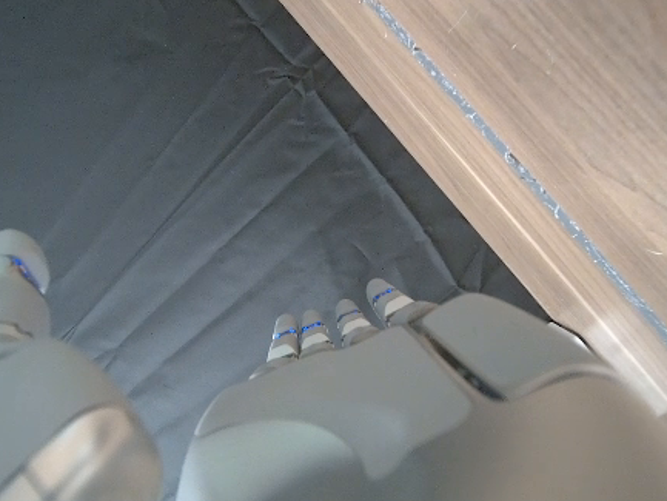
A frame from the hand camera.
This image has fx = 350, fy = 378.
**Question:** Who's farther from the camera here, the spot at (652, 136) or the spot at (242, 187)? Answer in a sentence.
**Answer:** The farther one is the spot at (242, 187).

**Question:** For the log: distance between the spot at (607, 307) and the spot at (652, 136)? (in mm) Tell me briefly.
**Answer:** ~226 millimetres

**Question:** What's the range from the camera to the spot at (131, 310)? (in mm) Tell me briefly.
**Answer:** Approximately 626 millimetres.

**Question:** What depth would a depth sensor at the camera report for the spot at (607, 307)? (in mm) Tell me briefly.
**Answer:** Close to 339 millimetres.

**Question:** How far off is the spot at (293, 270) from whoever took this picture? (in mm) Tell me briefly.
**Answer:** About 589 millimetres from the camera.

**Question:** I'm checking: the spot at (276, 181) further than 400 millimetres from the camera? True or false?
**Answer:** True.

**Question:** Tell me the distance from the viewpoint to the spot at (459, 292). (in mm) Answer in a sentence.
**Answer:** I'd estimate 559 millimetres.

